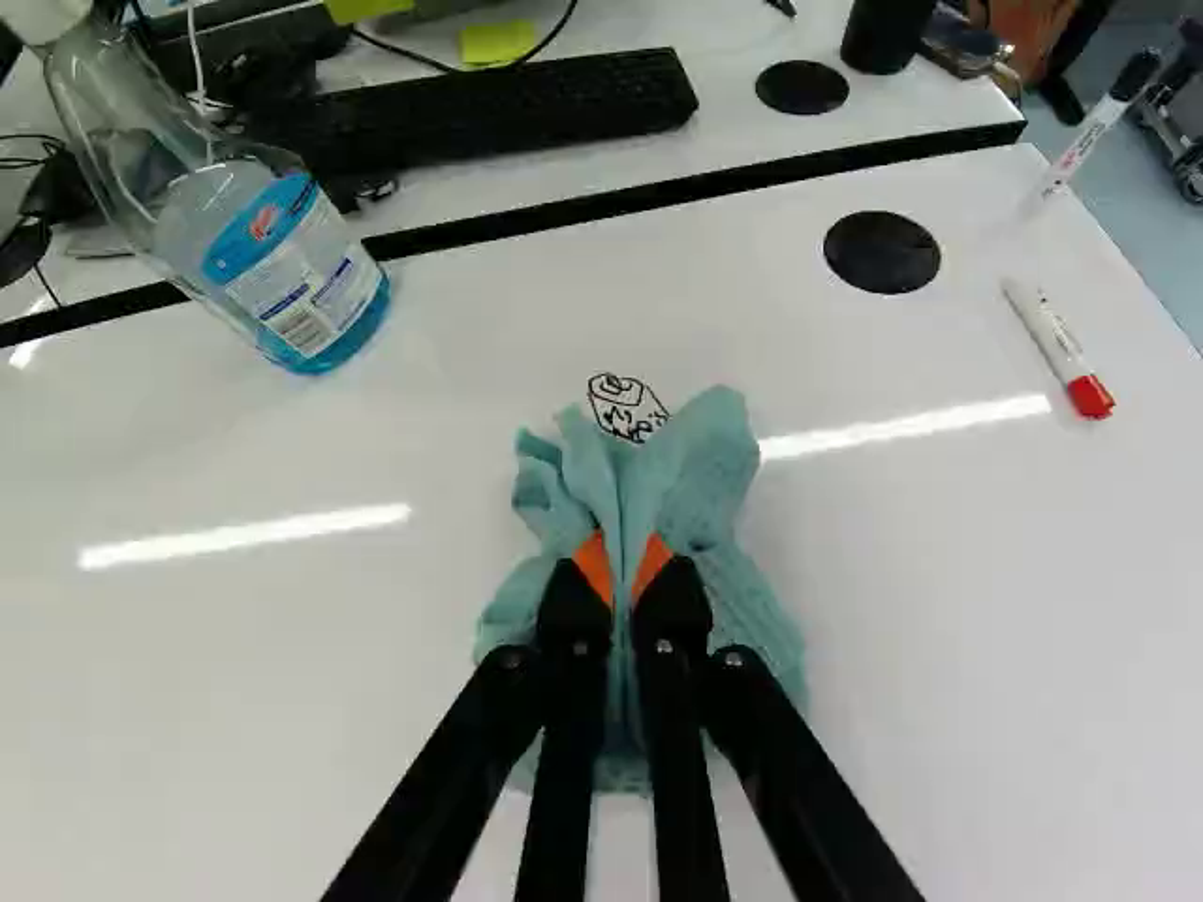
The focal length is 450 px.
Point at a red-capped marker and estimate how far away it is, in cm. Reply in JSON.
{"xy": [1042, 320], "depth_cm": 31.0}
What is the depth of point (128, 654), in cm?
28.2
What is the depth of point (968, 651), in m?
0.250
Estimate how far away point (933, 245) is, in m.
0.357
